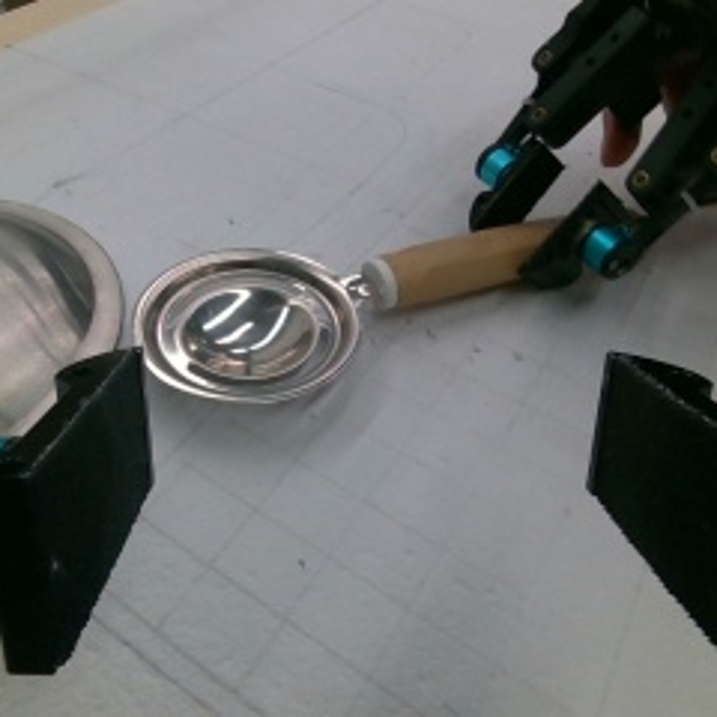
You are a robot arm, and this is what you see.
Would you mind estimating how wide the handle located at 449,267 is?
Approx. 1.9 centimeters.
